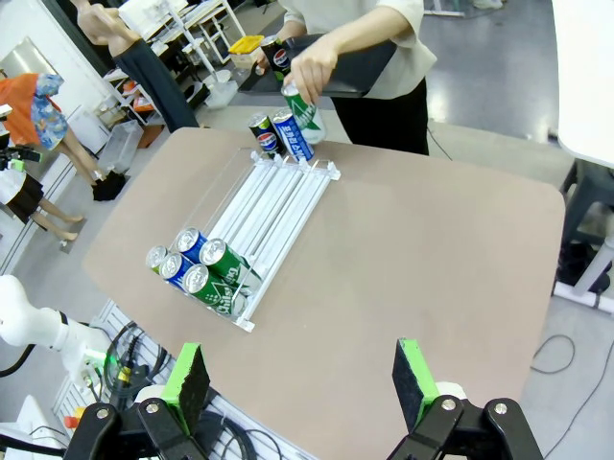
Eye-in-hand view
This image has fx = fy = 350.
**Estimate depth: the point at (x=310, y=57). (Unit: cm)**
55.7 cm.

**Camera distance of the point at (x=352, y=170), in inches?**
29.0 in.

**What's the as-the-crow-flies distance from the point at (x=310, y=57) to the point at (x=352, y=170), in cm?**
26.5 cm.

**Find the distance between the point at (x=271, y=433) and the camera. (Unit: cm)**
64.2 cm.

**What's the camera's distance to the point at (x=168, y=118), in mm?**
2474 mm.

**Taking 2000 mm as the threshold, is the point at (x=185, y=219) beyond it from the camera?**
No.

